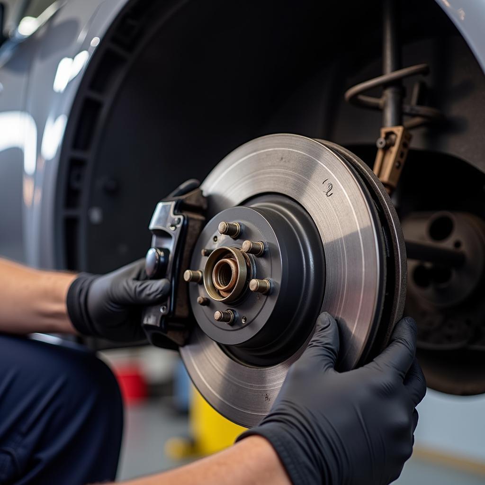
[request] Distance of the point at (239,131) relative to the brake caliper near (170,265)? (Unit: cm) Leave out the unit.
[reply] 33.5
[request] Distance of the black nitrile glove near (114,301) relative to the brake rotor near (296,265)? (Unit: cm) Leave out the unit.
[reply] 27.4
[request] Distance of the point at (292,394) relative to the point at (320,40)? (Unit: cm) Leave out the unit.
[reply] 52.4
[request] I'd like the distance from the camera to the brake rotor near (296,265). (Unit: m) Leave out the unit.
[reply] 0.730
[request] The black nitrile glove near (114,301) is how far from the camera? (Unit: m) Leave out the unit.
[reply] 0.906
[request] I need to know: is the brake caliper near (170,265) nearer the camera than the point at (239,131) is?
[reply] Yes
